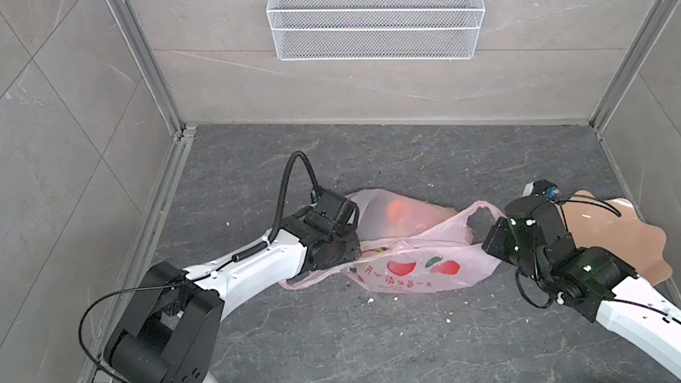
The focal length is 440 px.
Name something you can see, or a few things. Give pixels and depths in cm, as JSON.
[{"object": "white wire mesh basket", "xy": [310, 26], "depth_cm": 95.5}]
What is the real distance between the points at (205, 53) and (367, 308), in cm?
72.2
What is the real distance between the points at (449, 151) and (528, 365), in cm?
54.0
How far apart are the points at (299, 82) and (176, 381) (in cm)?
84.6
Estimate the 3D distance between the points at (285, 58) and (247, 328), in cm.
57.0
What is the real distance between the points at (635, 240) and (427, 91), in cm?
60.0
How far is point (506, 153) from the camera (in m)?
1.176
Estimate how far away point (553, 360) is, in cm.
83.7
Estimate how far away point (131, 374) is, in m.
0.453
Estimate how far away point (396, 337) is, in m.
0.862
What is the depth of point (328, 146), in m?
1.187
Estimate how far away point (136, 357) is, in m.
0.455
